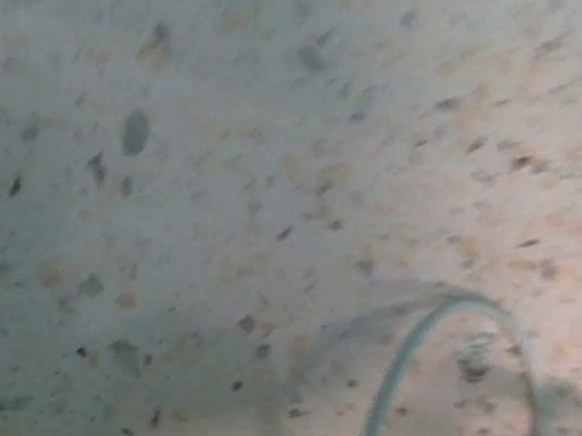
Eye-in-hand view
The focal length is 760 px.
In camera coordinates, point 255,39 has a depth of 0.103 m.
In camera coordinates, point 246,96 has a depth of 0.103 m.
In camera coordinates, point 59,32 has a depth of 0.093 m.
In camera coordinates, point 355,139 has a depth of 0.109 m.
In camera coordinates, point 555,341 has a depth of 0.127 m.
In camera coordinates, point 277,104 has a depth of 0.105 m.
